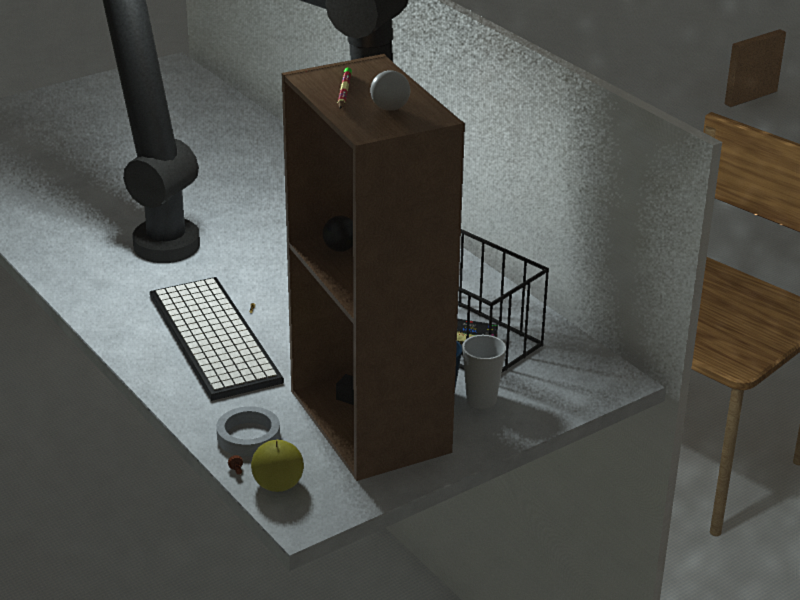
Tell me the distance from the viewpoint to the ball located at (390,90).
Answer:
About 2.21 metres.
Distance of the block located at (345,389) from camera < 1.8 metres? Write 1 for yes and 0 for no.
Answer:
0
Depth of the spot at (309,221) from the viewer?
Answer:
About 2.50 metres.
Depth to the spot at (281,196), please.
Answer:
About 3.25 metres.
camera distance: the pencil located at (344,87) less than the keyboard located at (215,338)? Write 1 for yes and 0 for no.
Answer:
1
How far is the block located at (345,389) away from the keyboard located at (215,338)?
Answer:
About 0.29 metres.
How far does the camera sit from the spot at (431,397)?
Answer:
About 2.45 metres.
